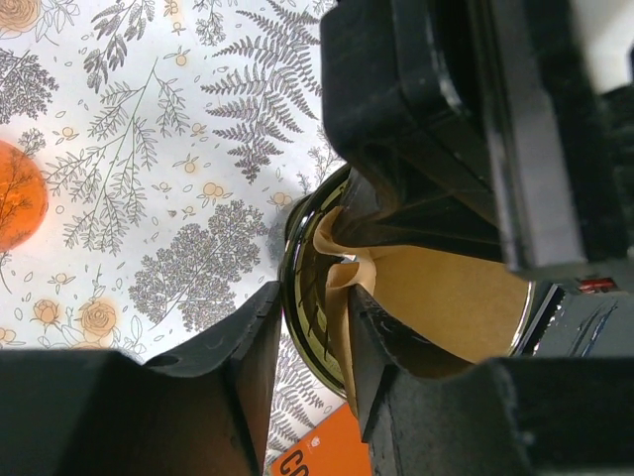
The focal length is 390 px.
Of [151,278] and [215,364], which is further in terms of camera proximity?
[151,278]

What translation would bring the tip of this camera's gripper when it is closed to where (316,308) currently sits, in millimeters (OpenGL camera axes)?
(1, -7, -2)

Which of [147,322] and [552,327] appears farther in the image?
[552,327]

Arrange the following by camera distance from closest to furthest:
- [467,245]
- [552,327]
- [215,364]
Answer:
[215,364]
[467,245]
[552,327]

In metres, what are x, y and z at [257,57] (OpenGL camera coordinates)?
(-0.053, 0.159, -0.332)

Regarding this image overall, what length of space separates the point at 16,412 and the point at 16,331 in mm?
358

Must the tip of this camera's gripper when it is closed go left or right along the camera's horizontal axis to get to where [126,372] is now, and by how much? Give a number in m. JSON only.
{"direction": "left", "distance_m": 0.016}

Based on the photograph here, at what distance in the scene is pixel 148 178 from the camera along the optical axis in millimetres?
320

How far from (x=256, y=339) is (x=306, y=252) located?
60 millimetres

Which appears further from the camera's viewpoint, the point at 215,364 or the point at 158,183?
the point at 158,183

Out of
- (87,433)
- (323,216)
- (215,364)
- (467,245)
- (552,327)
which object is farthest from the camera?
(552,327)

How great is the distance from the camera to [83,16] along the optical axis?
0.302m

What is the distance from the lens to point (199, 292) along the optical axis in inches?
13.19

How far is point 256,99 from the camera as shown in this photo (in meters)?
0.334

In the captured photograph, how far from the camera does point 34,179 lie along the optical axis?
0.988 ft

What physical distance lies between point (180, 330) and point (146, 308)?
34 mm

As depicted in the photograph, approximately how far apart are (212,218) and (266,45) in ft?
0.516

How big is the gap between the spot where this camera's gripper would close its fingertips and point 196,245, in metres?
0.210

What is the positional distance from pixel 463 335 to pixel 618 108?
5.15 inches

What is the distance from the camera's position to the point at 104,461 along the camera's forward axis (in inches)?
1.31

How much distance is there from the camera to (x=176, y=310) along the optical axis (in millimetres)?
332

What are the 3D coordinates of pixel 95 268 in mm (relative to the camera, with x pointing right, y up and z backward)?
(-184, -22, -317)

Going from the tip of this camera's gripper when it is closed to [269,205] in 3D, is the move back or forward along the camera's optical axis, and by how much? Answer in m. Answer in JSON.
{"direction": "forward", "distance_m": 0.193}

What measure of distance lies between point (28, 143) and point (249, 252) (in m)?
0.193

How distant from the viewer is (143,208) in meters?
0.321

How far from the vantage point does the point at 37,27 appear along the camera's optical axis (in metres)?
0.297

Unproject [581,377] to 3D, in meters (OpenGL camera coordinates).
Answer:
(0.022, -0.012, -0.033)
